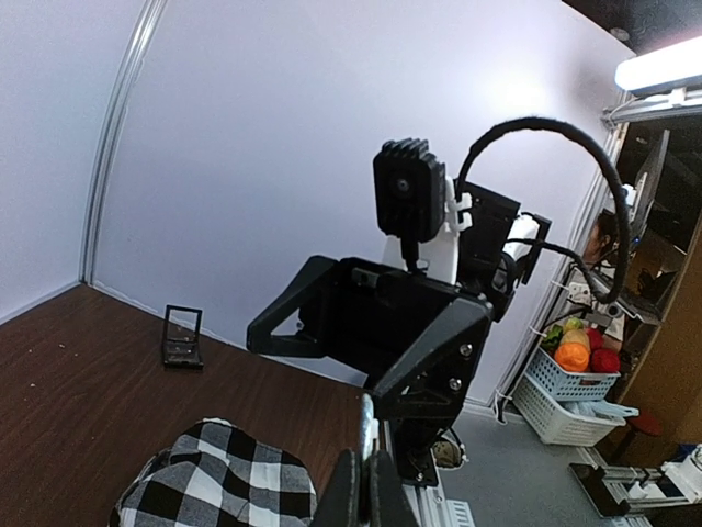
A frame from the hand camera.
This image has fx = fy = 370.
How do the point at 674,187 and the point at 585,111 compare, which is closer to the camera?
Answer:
the point at 585,111
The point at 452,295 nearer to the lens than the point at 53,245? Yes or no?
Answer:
yes
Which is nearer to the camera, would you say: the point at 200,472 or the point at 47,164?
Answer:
the point at 200,472
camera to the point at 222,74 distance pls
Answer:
62 cm
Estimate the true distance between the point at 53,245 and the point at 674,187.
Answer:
501 cm
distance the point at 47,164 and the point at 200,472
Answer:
60 cm
